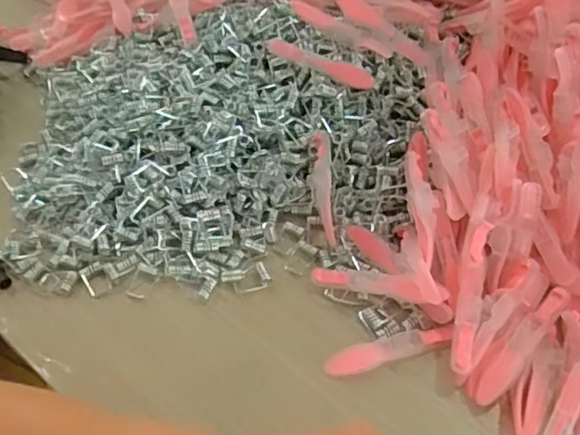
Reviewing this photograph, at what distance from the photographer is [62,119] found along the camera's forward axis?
17.47 inches

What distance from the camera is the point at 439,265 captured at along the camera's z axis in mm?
333

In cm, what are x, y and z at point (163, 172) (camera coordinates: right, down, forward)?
(-8.4, -3.0, 38.5)

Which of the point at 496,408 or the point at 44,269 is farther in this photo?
the point at 44,269

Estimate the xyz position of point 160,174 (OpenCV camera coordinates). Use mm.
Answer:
(-86, -28, 384)

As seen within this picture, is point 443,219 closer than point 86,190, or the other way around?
point 443,219

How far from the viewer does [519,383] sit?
29.9 centimetres

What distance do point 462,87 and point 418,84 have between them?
3.0cm

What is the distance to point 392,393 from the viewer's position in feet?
1.027

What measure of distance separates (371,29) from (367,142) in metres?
0.084

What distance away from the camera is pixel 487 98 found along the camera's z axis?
0.374 meters

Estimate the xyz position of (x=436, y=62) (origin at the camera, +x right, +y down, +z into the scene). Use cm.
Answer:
(10.2, -10.9, 40.8)

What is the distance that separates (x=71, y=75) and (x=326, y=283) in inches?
11.28

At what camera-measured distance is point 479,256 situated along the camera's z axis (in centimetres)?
32.0

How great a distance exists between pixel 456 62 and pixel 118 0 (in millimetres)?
299

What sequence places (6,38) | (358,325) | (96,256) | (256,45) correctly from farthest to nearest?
(6,38) > (256,45) > (96,256) > (358,325)

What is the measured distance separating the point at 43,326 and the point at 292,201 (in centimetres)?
17.3

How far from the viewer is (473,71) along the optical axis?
392mm

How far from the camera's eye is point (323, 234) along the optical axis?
1.239ft

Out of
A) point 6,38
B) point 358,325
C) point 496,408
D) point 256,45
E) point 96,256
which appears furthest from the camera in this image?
point 6,38

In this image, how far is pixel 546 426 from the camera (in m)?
0.285

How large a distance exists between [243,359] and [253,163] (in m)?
0.131

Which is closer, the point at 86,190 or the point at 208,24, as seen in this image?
the point at 86,190
